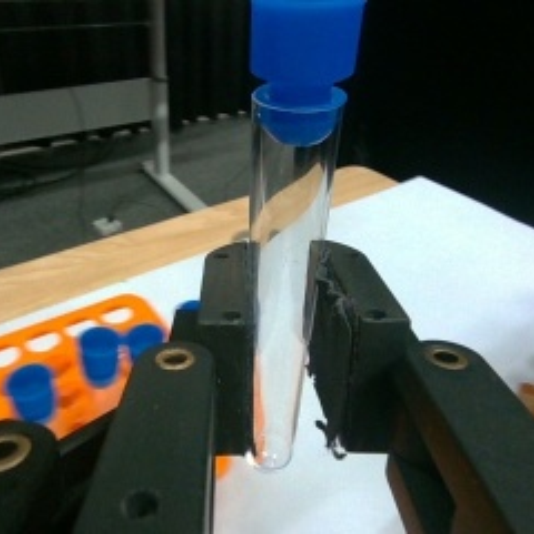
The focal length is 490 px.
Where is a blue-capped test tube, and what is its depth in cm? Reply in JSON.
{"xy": [305, 30], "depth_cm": 5.4}
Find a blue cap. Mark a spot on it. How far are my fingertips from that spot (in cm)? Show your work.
Where the fingertips would meet: pixel (277, 300), depth ≈ 11.4 cm
Blue cap: pixel (99, 339), depth ≈ 17.7 cm
Forward = object depth - fingertip depth = 17.7 - 11.4 = 6.3 cm
Right of the fingertips ≈ -6.0 cm
Down from the fingertips ≈ 1.9 cm
Total distance = √(forward² + right² + down²) = √(6.3² + (-6.0)² + 1.9²) = 8.9 cm
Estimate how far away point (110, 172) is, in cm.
197.7
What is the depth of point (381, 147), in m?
1.414
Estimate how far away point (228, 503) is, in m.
0.253
